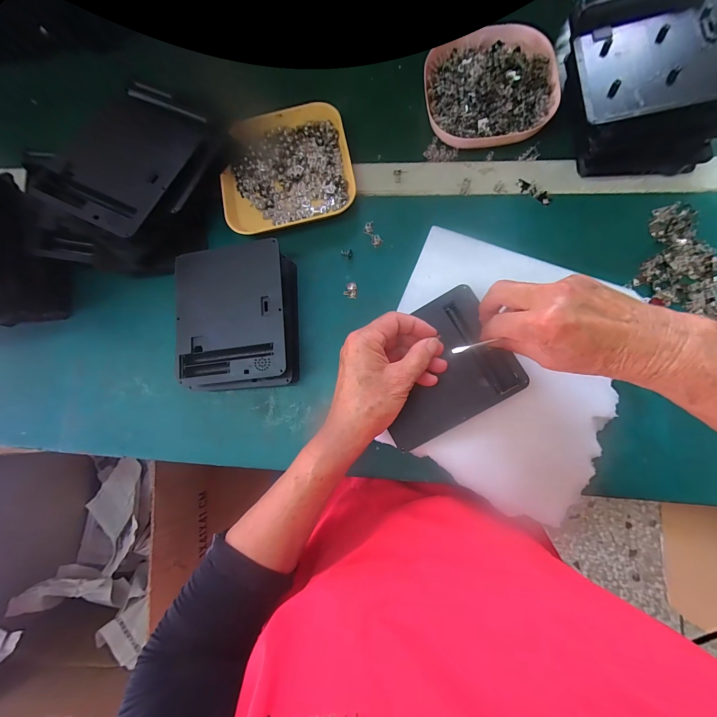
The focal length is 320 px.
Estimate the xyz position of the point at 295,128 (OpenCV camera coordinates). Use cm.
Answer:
(-7.3, -26.7, 36.8)

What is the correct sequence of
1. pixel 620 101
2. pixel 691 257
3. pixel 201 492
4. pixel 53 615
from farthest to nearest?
pixel 53 615 > pixel 201 492 > pixel 691 257 > pixel 620 101

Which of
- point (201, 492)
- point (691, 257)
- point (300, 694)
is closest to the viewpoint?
point (300, 694)

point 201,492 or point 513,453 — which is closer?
point 513,453

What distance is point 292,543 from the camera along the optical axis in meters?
0.252

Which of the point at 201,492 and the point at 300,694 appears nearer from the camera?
the point at 300,694

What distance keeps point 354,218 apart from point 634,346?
275 mm

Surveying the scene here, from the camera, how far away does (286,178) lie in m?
0.361

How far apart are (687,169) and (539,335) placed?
0.916ft

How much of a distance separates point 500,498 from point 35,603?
0.919m

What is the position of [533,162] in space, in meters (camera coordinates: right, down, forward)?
(0.185, -0.208, 0.337)

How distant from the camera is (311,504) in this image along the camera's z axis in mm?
247

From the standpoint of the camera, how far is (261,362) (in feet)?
0.972

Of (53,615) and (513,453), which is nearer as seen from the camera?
(513,453)

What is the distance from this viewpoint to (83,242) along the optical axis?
34.5 centimetres

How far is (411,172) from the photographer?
1.149 ft

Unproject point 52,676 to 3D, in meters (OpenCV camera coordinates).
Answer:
(-0.540, 0.560, 0.560)

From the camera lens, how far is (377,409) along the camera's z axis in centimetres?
23.7

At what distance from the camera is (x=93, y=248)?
13.54 inches

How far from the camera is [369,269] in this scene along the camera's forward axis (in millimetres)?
343

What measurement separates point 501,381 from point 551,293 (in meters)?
0.098

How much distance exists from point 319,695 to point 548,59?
57.0 centimetres

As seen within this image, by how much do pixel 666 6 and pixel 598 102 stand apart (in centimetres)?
9.6
